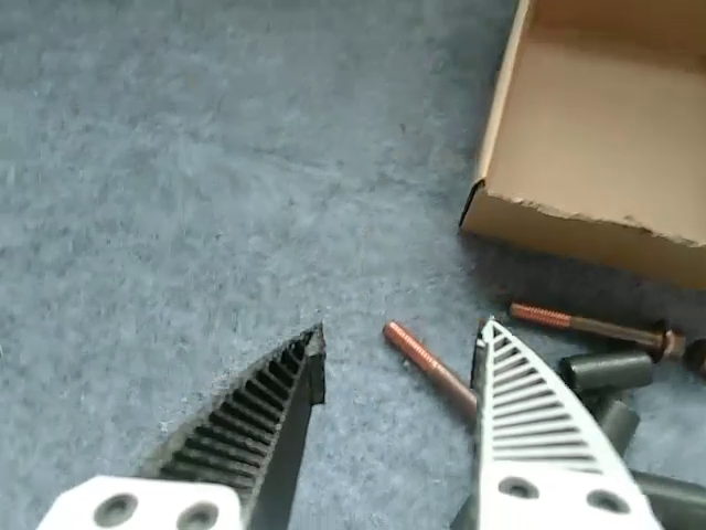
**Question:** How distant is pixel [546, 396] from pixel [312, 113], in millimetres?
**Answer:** Roughly 223 mm in a straight line.

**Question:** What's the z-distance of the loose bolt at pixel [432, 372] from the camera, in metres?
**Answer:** Depth: 0.222 m.

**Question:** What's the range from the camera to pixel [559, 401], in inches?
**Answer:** The camera is 3.8 in from pixel [559, 401].

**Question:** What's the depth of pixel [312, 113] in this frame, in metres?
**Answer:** Its depth is about 0.282 m.

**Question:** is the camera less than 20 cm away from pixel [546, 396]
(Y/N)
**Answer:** Y

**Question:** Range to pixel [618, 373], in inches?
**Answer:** Roughly 8.4 in from the viewpoint.

